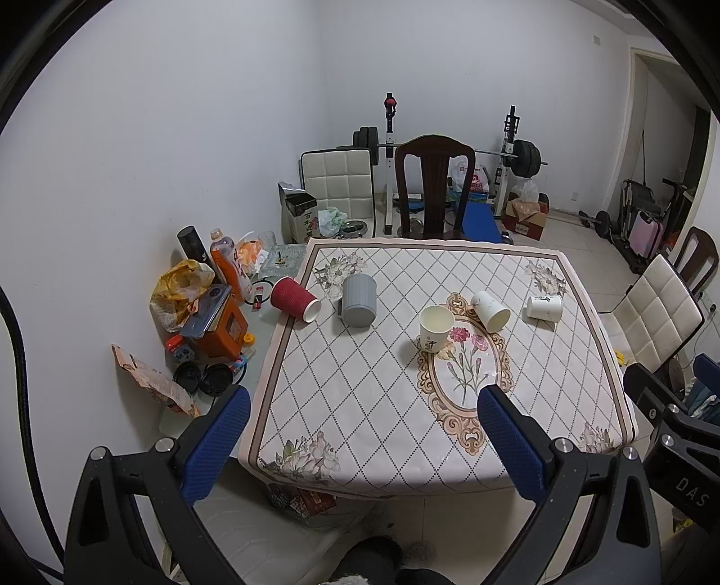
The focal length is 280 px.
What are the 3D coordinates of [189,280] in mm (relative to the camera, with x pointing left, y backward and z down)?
(421, -579, -61)

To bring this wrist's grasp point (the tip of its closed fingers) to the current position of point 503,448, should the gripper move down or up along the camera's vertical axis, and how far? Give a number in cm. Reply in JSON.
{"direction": "down", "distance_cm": 1.9}

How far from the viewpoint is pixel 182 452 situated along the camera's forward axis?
64 mm

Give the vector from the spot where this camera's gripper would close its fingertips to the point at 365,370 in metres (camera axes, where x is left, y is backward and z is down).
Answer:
(-0.007, -0.440, 0.102)

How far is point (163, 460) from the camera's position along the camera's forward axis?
0.189ft

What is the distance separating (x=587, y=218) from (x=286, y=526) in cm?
352.2

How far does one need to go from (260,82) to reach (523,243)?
2176 millimetres

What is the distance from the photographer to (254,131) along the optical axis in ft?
2.870

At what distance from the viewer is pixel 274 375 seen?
57.3cm

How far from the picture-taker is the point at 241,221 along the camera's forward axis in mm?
902

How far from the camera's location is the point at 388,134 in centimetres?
183.0

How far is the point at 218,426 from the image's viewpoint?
3.25 inches

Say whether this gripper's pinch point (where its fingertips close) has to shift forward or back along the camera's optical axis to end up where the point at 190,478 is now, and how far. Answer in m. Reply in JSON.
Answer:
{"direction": "back", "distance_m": 0.071}

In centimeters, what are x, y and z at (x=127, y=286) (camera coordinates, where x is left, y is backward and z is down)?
(50.3, -43.3, -3.9)

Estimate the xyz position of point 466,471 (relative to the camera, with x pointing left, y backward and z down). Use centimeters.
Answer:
(-18.8, -40.6, 29.8)

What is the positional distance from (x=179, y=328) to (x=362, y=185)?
1.226 metres

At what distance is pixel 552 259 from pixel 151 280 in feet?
3.869

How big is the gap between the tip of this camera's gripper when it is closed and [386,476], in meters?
0.394

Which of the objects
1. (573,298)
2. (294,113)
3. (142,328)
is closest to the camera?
(142,328)

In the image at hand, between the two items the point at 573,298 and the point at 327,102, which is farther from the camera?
the point at 327,102

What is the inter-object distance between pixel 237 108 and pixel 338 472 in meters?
1.125

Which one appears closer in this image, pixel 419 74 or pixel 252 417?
pixel 252 417

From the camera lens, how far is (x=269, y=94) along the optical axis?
0.918m

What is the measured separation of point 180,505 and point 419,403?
1.678 feet

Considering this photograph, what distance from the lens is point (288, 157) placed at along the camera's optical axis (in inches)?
48.92

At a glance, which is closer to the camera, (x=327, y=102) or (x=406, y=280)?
(x=406, y=280)

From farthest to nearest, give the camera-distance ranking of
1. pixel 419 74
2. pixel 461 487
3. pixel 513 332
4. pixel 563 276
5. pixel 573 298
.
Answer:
1. pixel 419 74
2. pixel 563 276
3. pixel 573 298
4. pixel 513 332
5. pixel 461 487
